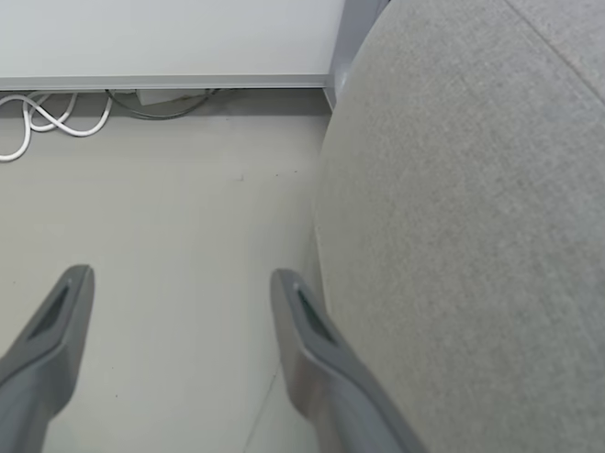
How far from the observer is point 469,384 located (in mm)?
176

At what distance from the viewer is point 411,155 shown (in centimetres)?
24.5

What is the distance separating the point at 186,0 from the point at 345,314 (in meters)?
0.449

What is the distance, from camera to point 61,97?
0.667m

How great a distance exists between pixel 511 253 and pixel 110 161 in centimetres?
55.2

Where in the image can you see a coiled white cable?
(41, 119)

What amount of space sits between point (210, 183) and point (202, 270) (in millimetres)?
147

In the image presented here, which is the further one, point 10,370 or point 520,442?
point 520,442

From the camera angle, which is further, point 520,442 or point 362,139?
point 362,139

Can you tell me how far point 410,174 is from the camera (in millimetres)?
243

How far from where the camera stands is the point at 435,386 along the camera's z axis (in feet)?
0.639

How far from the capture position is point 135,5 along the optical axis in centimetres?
53.9

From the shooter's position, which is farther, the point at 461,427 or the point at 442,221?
the point at 442,221

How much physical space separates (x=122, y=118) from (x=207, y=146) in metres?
0.147

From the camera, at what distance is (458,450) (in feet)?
0.575

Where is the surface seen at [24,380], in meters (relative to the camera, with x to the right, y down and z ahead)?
(-0.045, 0.025, 0.064)

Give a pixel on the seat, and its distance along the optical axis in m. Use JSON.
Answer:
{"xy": [520, 207], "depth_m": 0.179}

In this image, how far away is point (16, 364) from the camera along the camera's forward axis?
0.218ft

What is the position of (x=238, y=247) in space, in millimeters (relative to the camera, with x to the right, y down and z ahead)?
(-77, 24, 537)
